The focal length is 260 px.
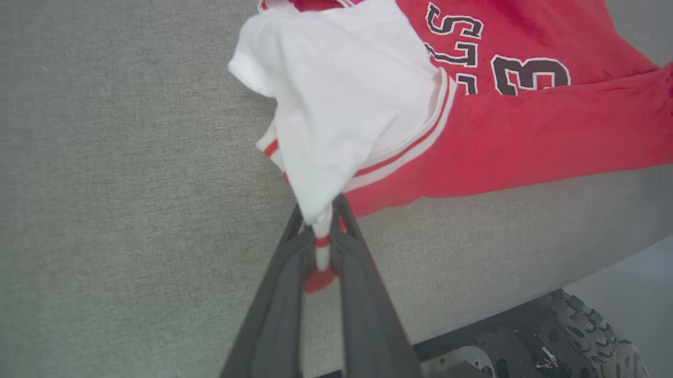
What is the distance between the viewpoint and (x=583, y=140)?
0.225m

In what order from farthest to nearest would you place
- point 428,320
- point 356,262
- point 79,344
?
point 428,320 > point 79,344 > point 356,262

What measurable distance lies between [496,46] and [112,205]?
0.332 m

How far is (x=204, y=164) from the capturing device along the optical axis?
0.565 ft

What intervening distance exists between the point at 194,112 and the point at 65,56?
9.9 centimetres

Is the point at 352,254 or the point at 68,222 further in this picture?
the point at 68,222

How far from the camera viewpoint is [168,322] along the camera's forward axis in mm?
159

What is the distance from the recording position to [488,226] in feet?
0.715

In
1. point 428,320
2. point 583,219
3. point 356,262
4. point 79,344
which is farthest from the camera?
point 583,219

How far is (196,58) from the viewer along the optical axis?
0.183 meters

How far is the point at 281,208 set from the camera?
0.180 metres

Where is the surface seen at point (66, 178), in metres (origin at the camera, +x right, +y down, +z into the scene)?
(-0.170, -0.002, 0.155)

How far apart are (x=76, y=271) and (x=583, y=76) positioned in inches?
17.72

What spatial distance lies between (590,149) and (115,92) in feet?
1.281

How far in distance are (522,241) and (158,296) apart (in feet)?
0.953

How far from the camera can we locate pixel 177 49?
18.1cm

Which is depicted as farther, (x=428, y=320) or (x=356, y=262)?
(x=428, y=320)

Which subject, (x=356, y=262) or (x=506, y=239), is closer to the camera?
(x=356, y=262)

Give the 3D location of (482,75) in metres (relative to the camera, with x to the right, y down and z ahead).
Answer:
(0.129, -0.093, 0.223)

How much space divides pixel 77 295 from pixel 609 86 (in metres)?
0.474

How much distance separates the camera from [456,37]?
0.741 feet

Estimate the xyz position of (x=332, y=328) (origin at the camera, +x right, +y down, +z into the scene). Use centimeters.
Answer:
(-0.2, 10.4, 18.1)

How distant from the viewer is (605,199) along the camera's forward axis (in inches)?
10.15
